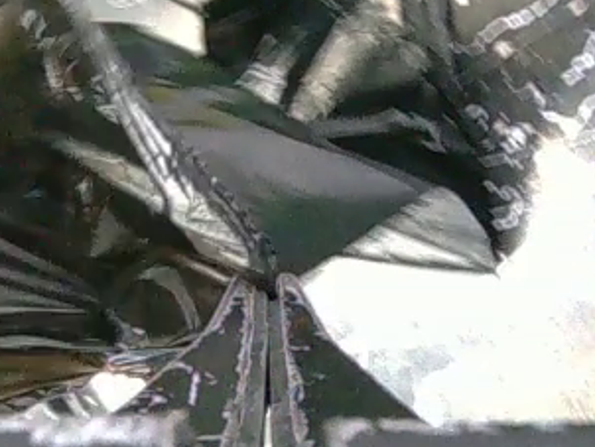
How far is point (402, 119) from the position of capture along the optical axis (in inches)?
12.94

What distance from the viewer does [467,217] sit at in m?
0.327

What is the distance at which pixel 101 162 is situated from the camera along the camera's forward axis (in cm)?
16.3

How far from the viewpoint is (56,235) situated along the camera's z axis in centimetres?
16.2

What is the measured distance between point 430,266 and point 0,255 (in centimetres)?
22.2

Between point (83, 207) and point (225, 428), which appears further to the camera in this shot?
point (83, 207)

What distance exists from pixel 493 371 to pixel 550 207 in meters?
0.079

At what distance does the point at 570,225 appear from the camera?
1.026ft

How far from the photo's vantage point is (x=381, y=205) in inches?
7.33

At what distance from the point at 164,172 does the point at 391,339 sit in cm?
22.3

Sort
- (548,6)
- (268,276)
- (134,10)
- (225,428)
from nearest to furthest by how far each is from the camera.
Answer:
1. (225,428)
2. (268,276)
3. (548,6)
4. (134,10)

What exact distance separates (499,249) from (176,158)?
8.01 inches

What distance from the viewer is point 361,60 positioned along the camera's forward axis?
32.9 centimetres

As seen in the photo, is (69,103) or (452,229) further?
(452,229)

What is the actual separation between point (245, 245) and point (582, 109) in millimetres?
197

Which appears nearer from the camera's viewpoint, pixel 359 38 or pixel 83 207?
pixel 83 207

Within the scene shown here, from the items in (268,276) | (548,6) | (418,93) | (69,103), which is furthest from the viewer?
(418,93)

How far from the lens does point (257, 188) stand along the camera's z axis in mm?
175

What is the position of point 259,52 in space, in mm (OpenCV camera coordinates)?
(-17, -78, 345)

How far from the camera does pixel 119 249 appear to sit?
0.166 meters

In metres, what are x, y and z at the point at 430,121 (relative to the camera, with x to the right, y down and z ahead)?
(0.056, -0.043, 0.324)

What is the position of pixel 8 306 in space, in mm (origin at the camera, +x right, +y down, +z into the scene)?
(-58, 16, 153)

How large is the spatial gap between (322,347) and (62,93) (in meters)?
0.091
